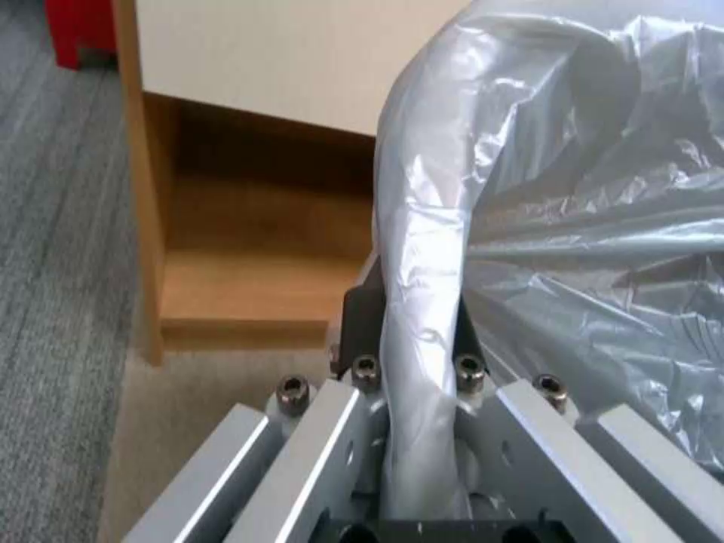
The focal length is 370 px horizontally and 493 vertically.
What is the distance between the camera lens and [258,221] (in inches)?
20.88

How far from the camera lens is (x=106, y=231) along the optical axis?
1.718 feet

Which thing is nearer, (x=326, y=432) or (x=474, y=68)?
(x=326, y=432)

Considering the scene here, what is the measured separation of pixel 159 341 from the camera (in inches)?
16.77

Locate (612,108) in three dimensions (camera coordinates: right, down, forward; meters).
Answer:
(0.086, -0.043, 0.130)

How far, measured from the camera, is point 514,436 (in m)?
0.079

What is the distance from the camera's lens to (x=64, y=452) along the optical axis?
37.5cm

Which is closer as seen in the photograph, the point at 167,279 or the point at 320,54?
the point at 320,54

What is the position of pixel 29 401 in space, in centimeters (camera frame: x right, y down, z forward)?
(-35.3, 10.2, 38.9)

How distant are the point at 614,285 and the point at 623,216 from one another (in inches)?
1.15

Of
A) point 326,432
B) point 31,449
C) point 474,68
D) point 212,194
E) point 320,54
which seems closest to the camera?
point 326,432

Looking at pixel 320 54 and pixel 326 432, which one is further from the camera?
pixel 320 54

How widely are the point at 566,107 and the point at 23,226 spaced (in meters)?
0.631

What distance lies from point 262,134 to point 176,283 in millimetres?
279

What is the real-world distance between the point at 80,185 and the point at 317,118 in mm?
461

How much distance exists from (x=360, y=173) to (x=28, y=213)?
485 mm

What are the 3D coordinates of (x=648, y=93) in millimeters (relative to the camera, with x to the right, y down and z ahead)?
(96, -45, 126)

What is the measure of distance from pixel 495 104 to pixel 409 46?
0.186 metres

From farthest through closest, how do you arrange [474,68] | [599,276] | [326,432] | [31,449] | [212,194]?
1. [212,194]
2. [31,449]
3. [599,276]
4. [474,68]
5. [326,432]

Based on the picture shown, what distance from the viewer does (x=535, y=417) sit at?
7.8cm

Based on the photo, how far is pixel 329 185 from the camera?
0.626m

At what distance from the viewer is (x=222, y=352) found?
1.577 feet

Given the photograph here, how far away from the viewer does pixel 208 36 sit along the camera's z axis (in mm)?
240
